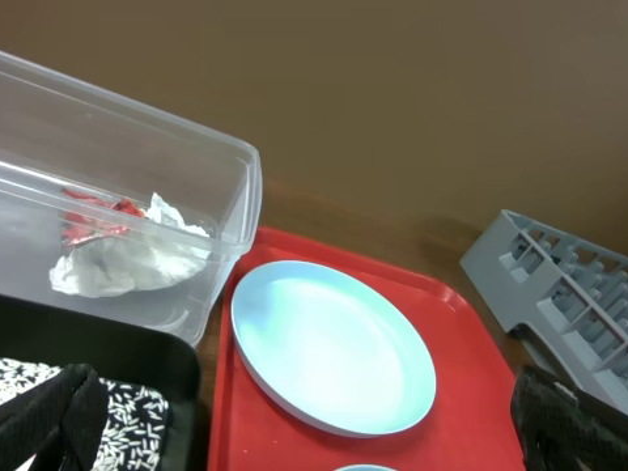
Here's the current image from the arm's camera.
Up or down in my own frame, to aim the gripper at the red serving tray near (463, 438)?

down

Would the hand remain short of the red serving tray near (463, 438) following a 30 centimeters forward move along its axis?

no

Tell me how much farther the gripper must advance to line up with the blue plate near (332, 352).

around 0.212 meters

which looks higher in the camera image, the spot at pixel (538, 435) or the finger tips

the finger tips

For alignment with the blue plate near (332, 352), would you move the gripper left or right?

right

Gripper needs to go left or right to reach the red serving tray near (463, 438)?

right

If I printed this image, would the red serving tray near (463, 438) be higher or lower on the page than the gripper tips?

lower

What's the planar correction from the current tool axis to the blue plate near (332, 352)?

right by 0.020 meters, down by 0.176 meters

